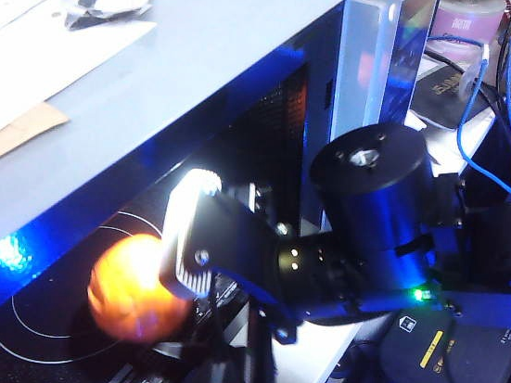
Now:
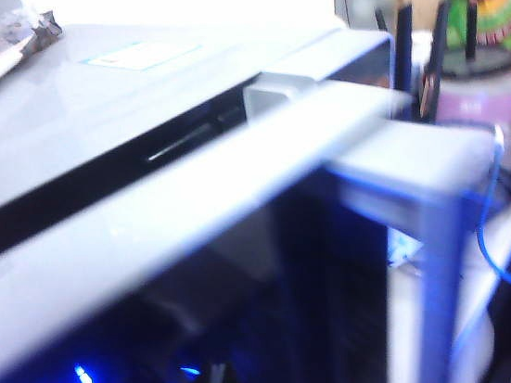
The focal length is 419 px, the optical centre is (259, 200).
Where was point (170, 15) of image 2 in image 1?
out of view
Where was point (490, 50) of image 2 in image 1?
out of view
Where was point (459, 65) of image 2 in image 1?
out of view
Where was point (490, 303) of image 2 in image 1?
hidden
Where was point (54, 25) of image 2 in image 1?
out of view
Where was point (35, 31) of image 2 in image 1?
out of view
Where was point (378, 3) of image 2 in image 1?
out of view
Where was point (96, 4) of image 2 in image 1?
out of view
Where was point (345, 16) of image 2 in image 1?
out of view
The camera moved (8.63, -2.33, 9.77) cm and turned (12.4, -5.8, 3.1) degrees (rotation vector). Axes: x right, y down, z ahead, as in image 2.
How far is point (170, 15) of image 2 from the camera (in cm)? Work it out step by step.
Same point in image 1: out of view, so can't triangulate
Depth by eye ~ 57.2 cm
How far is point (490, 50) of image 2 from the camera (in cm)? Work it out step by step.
Same point in image 1: out of view, so can't triangulate
Depth by eye ~ 70.0 cm
